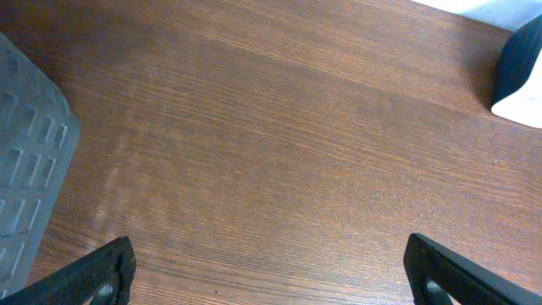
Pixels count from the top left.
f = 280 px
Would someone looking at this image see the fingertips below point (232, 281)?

No.

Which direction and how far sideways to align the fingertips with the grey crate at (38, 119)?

About 18.2 cm to the left, I think.

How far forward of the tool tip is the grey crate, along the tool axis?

Estimated 13.1 cm.

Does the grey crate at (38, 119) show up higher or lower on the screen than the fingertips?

The grey crate at (38, 119) is higher in the photo.

